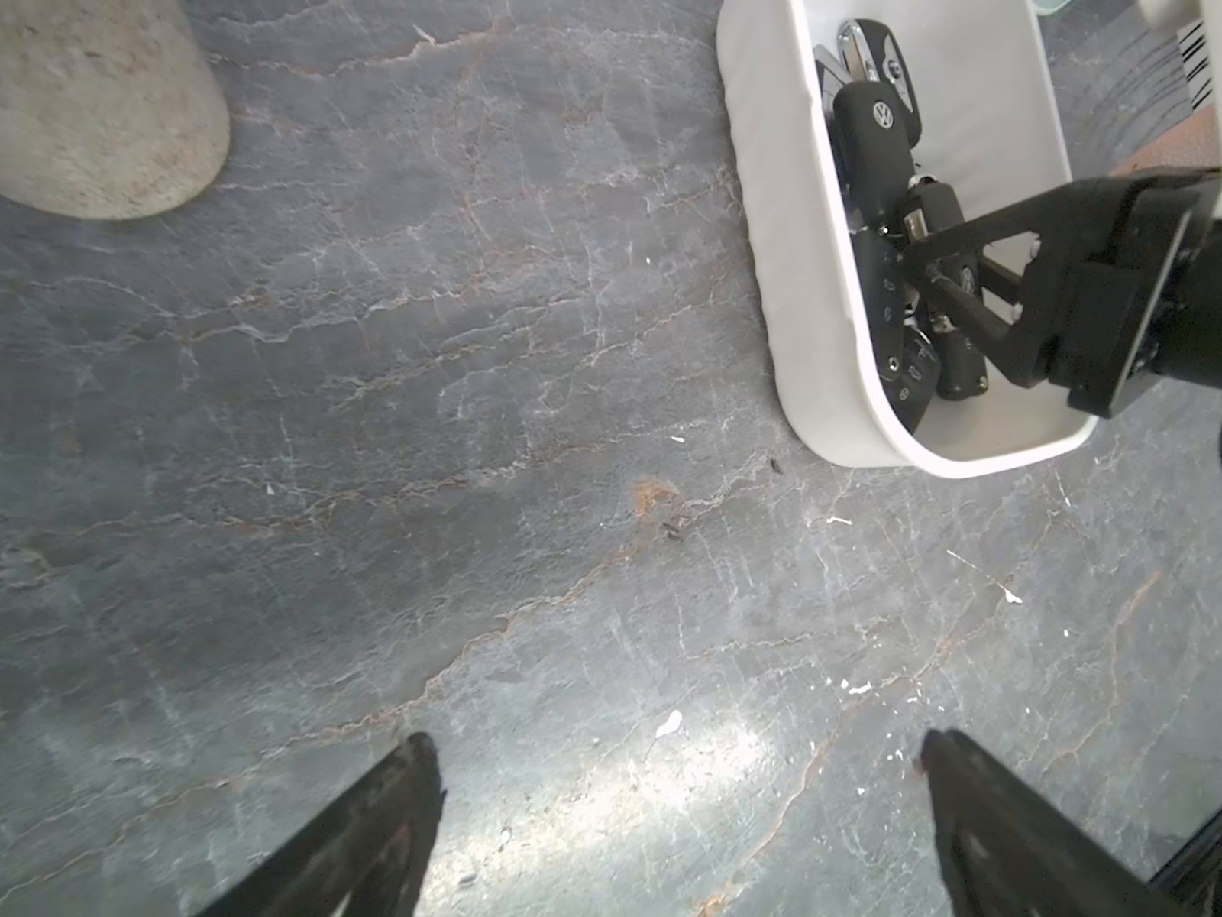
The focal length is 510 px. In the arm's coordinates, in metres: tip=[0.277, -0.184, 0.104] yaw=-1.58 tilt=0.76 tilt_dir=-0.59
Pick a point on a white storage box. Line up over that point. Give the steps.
White storage box: at (989, 147)
Spot straight below the gripper: (555, 655)
Error right in the image ≈ 0.221 m
Error up in the image ≈ 0.236 m
Image right, in the arm's axes = (cos(yaw), sin(yaw)) = (cos(-1.58), sin(-1.58)) = (-0.009, -1.000)
Image up, in the arm's axes = (-sin(yaw), cos(yaw)) = (1.000, -0.009)
Move = error right · image right + error up · image up = 0.221 · (-0.009, -1.000) + 0.236 · (1.000, -0.009) = (0.234, -0.223) m
Goal = tip + move = (0.277, -0.184) + (0.234, -0.223) = (0.511, -0.407) m
Length of the move = √(0.234² + (-0.223)²) = 0.323 m
Lined up before the move (within 0.02 m)? 0.323 ≥ 0.02, so no
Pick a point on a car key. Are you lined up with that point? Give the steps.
Car key: at (867, 109)
Spot straight below the gripper: (555, 655)
Error right in the image ≈ 0.132 m
Error up in the image ≈ 0.225 m
Image right, in the arm's axes = (cos(yaw), sin(yaw)) = (cos(-1.58), sin(-1.58)) = (-0.009, -1.000)
Image up, in the arm's axes = (-sin(yaw), cos(yaw)) = (1.000, -0.009)
Move = error right · image right + error up · image up = 0.132 · (-0.009, -1.000) + 0.225 · (1.000, -0.009) = (0.224, -0.134) m
Goal = tip + move = (0.277, -0.184) + (0.224, -0.134) = (0.501, -0.318) m
Length of the move = √(0.224² + (-0.134)²) = 0.261 m
Lined up (within 0.02 m)? 0.261 ≥ 0.02, so no
